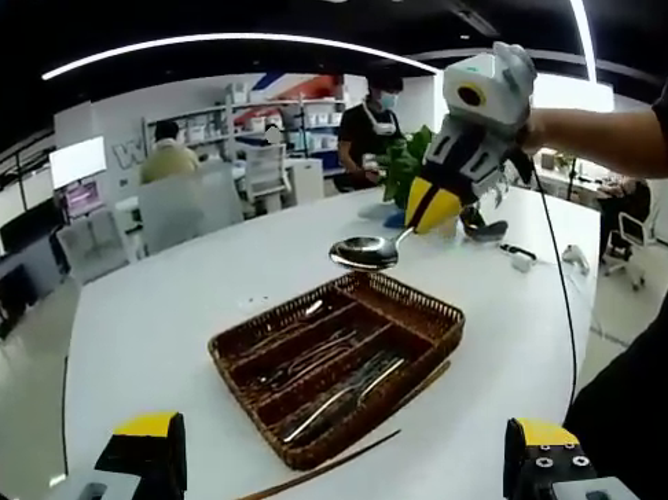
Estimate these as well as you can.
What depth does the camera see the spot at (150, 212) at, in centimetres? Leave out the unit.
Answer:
107.3
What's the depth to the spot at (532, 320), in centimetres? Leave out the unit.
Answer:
46.0
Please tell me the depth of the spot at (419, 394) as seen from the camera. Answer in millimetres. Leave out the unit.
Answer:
350
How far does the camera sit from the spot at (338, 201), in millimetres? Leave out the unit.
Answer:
1347
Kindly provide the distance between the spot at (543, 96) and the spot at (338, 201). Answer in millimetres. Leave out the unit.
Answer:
4585
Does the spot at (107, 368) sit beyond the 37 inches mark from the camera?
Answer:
No.
